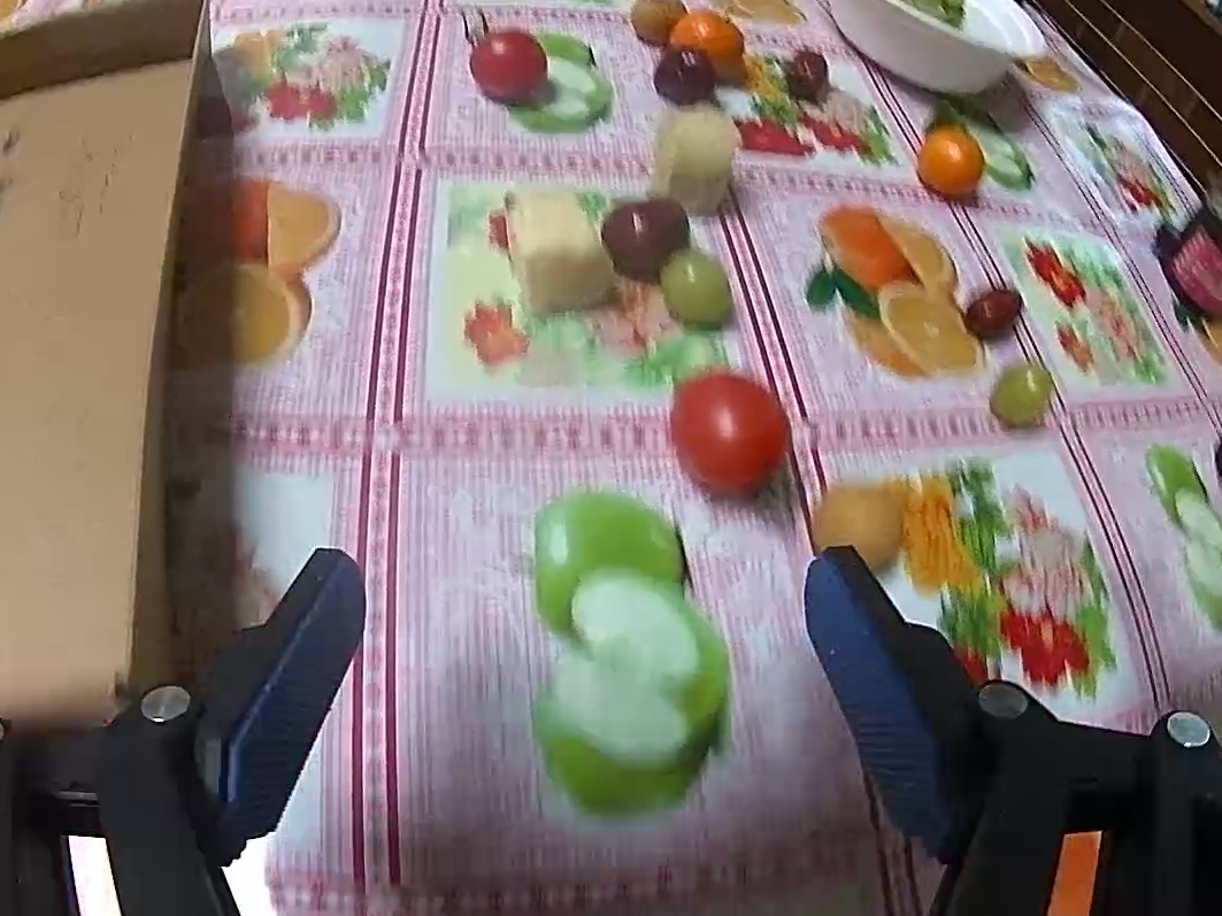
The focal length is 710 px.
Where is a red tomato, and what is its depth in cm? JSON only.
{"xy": [730, 432], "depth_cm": 17.7}
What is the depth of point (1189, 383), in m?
0.256
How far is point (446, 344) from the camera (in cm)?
21.2
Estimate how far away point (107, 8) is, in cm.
24.1
